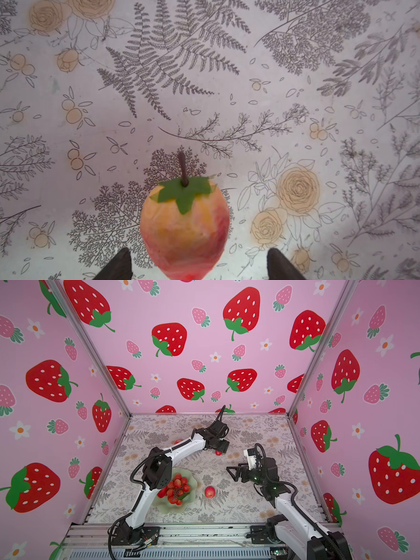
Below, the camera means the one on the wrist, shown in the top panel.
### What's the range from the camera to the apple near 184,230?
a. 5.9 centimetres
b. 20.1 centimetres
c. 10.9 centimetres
c. 10.9 centimetres

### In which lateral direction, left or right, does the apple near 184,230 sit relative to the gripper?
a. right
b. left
b. left

